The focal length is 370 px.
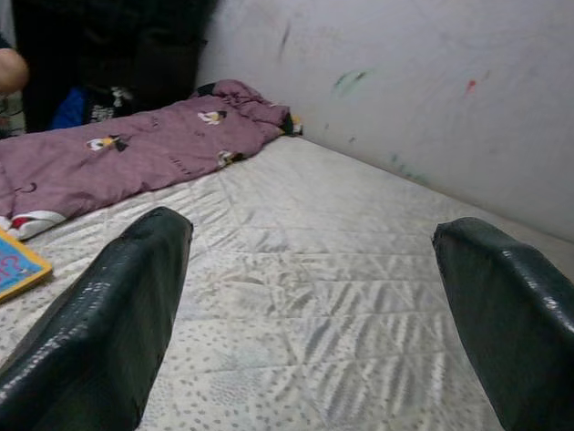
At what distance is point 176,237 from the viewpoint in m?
0.087

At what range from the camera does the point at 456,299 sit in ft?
0.314

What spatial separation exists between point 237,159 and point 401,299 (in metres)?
0.672

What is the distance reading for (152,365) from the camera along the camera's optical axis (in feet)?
0.253

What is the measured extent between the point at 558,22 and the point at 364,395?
3.990 feet

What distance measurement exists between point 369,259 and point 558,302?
2.676ft

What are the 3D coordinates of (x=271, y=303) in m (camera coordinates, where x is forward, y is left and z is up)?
(0.653, 0.028, -0.156)

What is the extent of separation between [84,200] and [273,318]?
46.0cm

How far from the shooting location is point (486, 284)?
3.08 inches

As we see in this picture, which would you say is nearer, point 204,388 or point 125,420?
point 125,420

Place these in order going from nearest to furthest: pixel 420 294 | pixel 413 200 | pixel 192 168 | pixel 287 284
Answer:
pixel 287 284, pixel 420 294, pixel 192 168, pixel 413 200

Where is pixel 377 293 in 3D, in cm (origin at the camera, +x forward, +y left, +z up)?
(75.5, -18.4, -15.9)

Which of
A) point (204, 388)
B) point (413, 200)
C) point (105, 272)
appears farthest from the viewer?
point (413, 200)

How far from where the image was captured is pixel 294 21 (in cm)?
142.7

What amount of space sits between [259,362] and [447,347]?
0.355 metres

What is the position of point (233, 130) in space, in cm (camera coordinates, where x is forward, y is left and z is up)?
(130.7, 18.9, 29.9)

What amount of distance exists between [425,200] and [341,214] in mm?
419

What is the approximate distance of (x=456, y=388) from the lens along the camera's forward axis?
593 mm

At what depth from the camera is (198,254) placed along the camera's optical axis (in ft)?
2.373

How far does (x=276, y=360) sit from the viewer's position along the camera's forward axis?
1.814 ft

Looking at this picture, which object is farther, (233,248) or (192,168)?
(192,168)

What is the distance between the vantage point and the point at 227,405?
1.555 feet

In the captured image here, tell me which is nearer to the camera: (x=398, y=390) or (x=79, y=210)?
(x=398, y=390)
